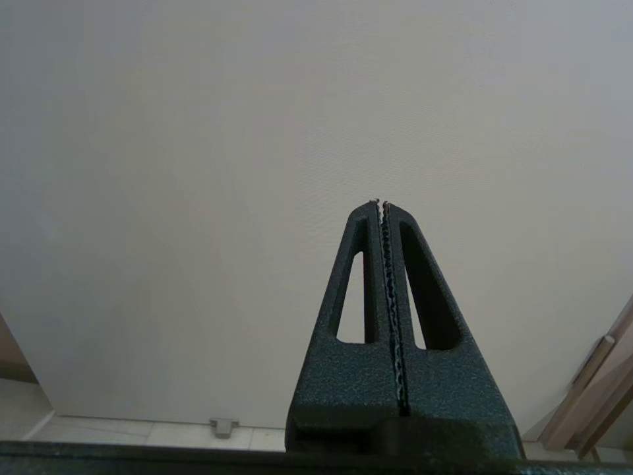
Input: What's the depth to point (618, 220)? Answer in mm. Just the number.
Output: 474
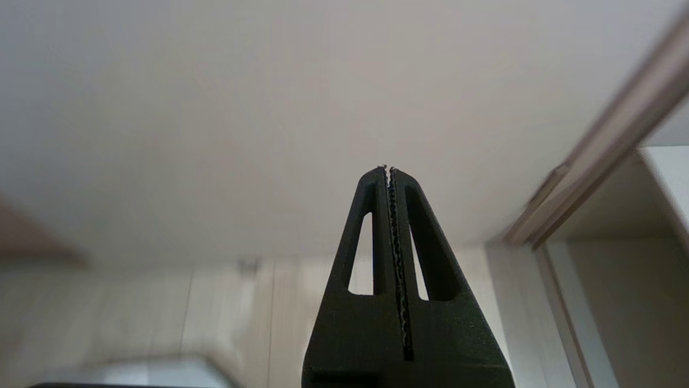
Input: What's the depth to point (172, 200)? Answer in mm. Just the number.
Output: 638
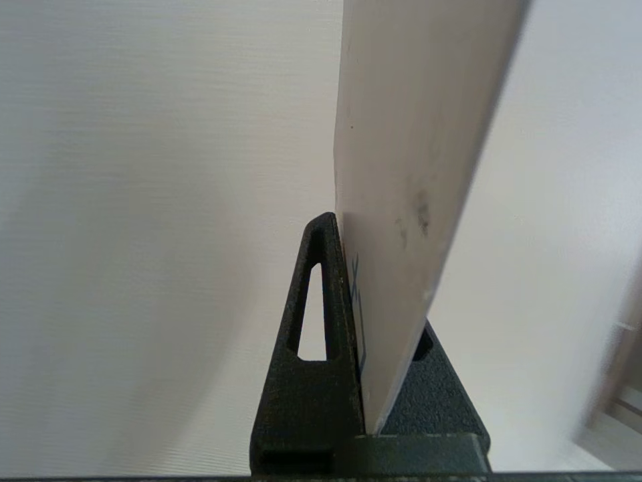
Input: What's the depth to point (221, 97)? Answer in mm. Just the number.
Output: 158
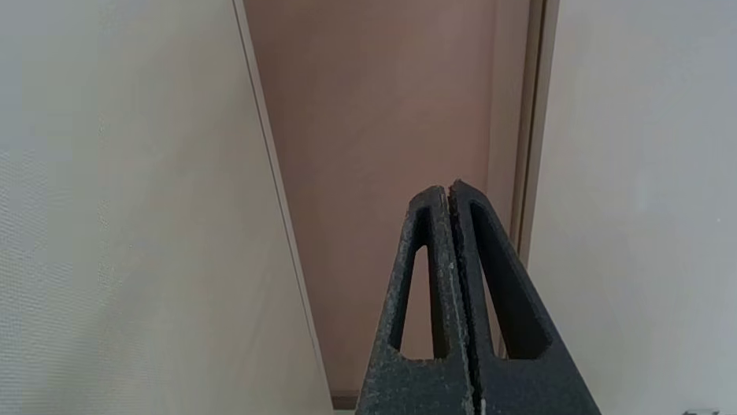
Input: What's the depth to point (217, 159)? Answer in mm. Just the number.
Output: 414
